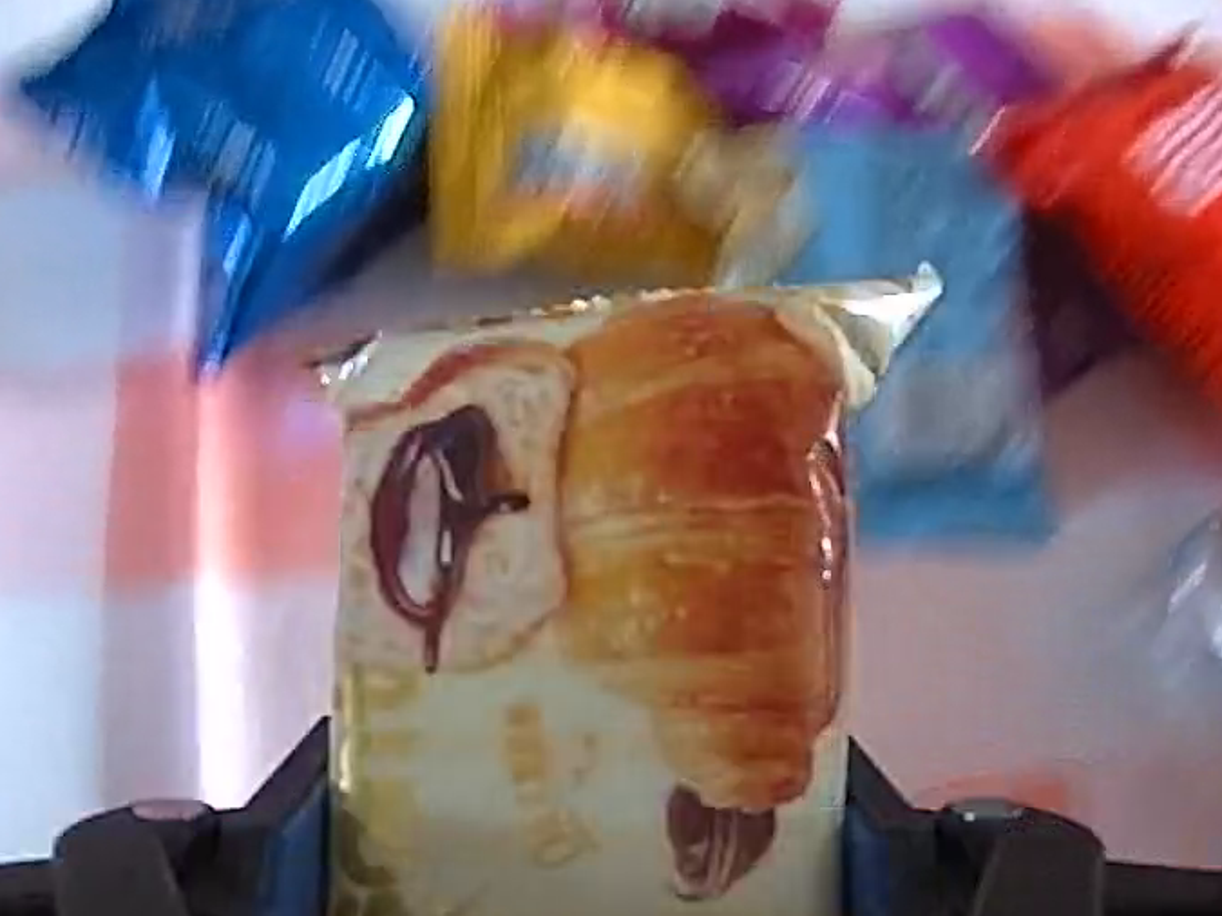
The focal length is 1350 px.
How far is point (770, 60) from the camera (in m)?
0.295
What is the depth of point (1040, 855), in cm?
9.0
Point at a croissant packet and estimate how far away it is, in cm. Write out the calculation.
Location: (594, 516)
Endpoints: (336, 684), (841, 700)
Apparent size = √((841 - 336)² + (700 - 684)²) = 505 px
Physical size ≈ 4.6 cm
Depth = focal length · physical size / apparent size = 1350 · 4.6 / 505 = 12.3 cm
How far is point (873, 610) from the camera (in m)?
0.237
